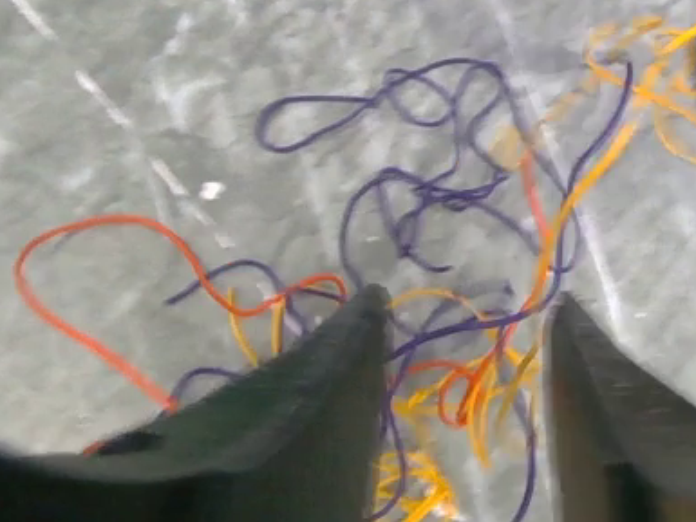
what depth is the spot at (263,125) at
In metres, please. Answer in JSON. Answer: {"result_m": 0.303}
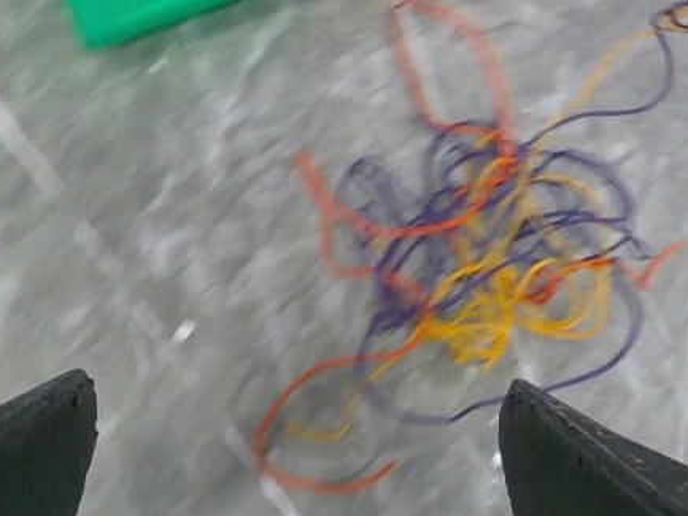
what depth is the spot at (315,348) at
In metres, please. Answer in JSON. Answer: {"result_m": 0.285}
